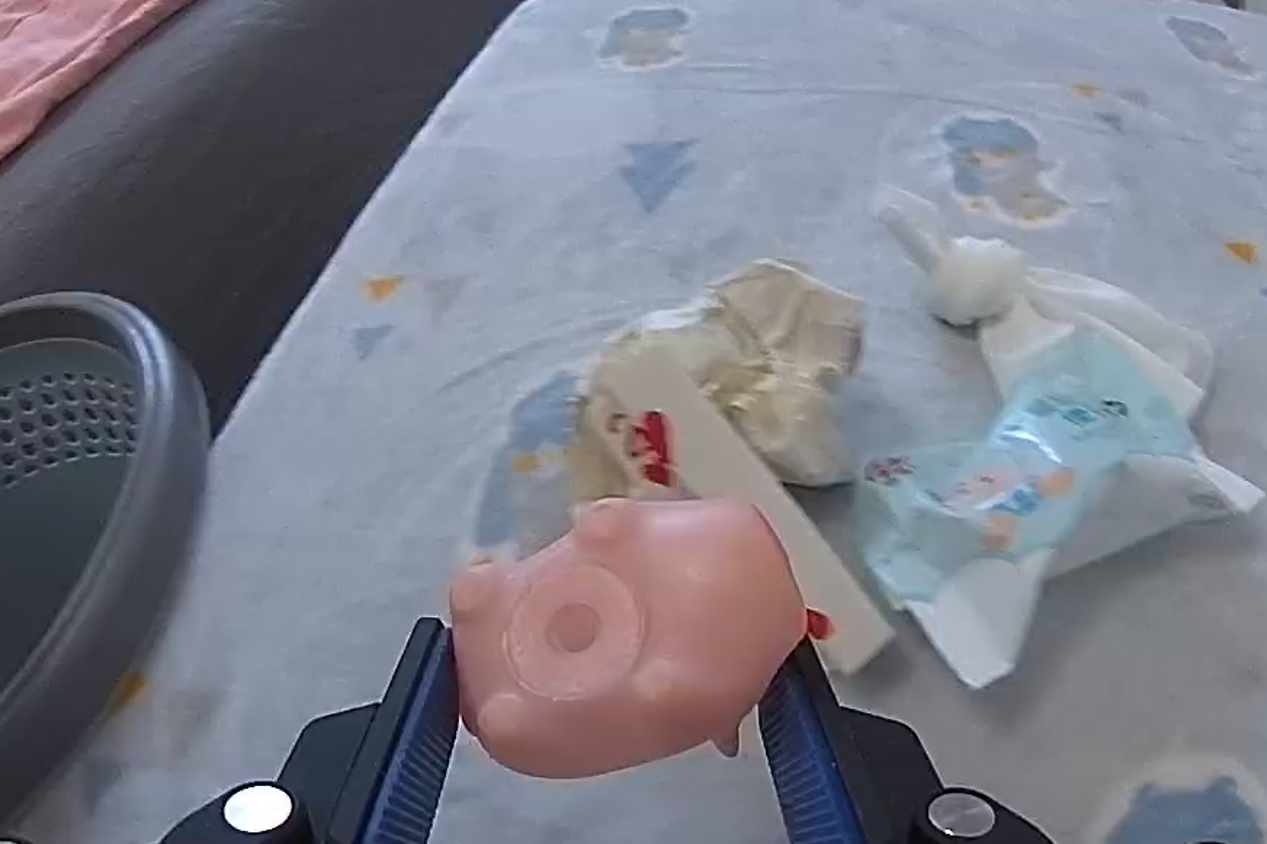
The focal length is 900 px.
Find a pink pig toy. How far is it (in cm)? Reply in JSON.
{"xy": [628, 642], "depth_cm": 10.1}
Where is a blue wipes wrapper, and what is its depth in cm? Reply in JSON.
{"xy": [1089, 465], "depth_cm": 18.6}
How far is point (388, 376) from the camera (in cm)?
29.4
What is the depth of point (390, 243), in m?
0.347
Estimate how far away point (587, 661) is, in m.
0.101
